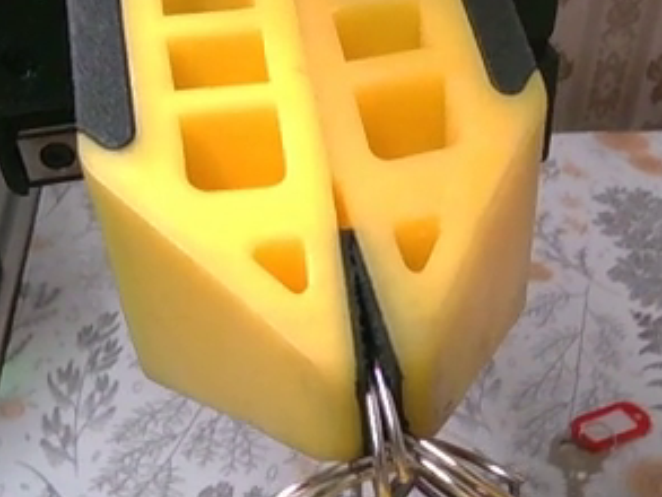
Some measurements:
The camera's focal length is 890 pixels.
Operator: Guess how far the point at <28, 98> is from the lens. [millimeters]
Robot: Its depth is about 145 millimeters.
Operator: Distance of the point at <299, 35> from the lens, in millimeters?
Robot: Roughly 98 millimeters.
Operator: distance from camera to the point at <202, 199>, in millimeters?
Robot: Approximately 88 millimeters.
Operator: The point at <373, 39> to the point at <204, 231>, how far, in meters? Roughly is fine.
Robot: Straight line: 0.03 meters.
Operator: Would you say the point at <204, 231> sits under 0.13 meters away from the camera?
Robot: yes
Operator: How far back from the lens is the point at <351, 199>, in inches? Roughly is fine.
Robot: 3 inches.
